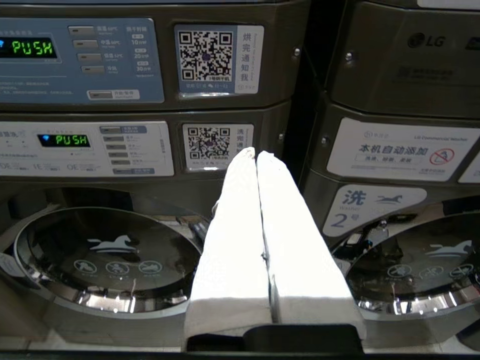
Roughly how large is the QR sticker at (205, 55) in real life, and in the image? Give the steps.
Actual span: about 6.2 cm
Endpoints: (179, 55), (232, 56)
Span in the image = sqrt((232 - 179)^2 + (56 - 55)^2) = 53 px
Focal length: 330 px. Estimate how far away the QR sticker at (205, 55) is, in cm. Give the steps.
Distance = focal length * actual span / span in the image = 330 * 6.2 / 53 = 38.6 cm
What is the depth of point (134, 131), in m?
0.450
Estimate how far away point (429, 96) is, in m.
0.413
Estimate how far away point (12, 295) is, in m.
0.918
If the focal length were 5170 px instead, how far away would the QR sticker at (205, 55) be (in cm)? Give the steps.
Distance = focal length * actual span / span in the image = 5170 * 6.2 / 53 = 604.8 cm
